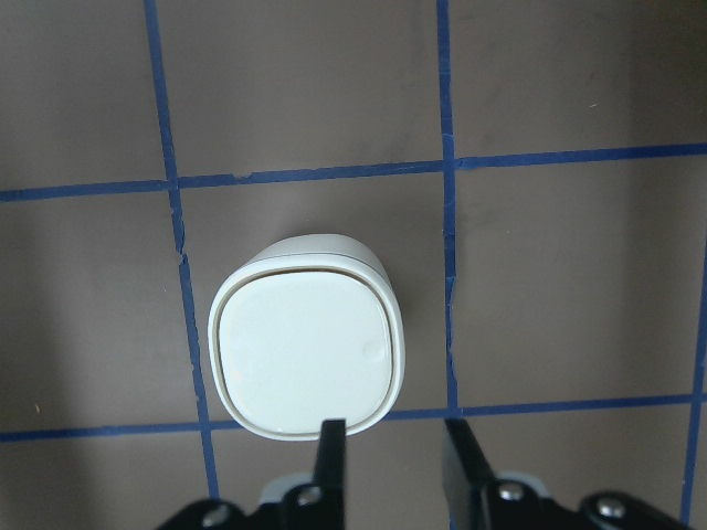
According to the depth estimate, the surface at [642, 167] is 44.4 cm from the camera.
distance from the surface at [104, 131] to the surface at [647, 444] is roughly 58.9 cm
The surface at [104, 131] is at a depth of 43.8 cm.
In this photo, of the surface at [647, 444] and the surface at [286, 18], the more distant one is the surface at [647, 444].
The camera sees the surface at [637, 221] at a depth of 45.5 cm.
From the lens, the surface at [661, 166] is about 44.4 cm away.
